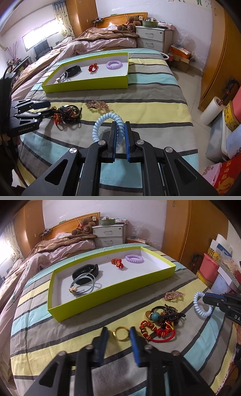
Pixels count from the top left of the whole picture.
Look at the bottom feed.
Given the spot at pixel (83, 242) and the green tray @ (105, 296), the farther one from the lens is the spot at pixel (83, 242).
For the striped bedspread @ (45, 335) versus the spot at pixel (100, 347), the deeper object is the striped bedspread @ (45, 335).
Between the spot at pixel (87, 235) and the spot at pixel (96, 359), the more distant from the lens is the spot at pixel (87, 235).
